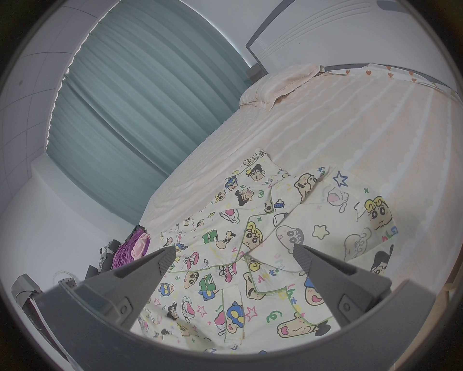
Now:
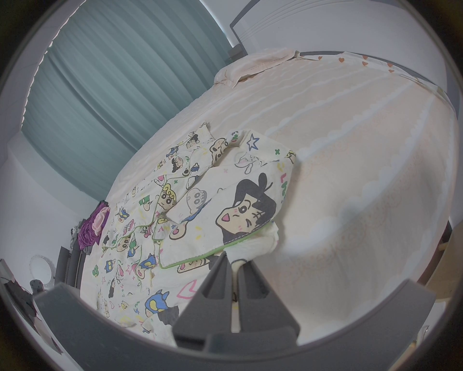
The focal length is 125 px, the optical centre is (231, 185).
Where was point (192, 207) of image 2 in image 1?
[289, 246]
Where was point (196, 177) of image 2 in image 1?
[285, 215]
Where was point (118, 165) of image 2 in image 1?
[149, 188]
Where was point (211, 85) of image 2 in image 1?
[236, 107]
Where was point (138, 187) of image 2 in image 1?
[194, 219]
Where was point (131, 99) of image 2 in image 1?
[160, 126]
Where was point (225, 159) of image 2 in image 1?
[312, 194]
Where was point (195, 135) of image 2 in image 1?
[258, 165]
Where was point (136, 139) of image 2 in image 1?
[167, 163]
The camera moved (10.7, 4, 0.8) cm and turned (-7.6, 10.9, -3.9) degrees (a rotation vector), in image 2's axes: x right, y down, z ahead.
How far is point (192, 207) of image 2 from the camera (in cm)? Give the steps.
In image 1: (289, 246)
Lens distortion: too large to triangulate
Estimated depth ≈ 18.2 cm
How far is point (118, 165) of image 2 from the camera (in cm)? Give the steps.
In image 1: (149, 188)
Lens distortion: too large to triangulate
Estimated depth ≈ 147.9 cm
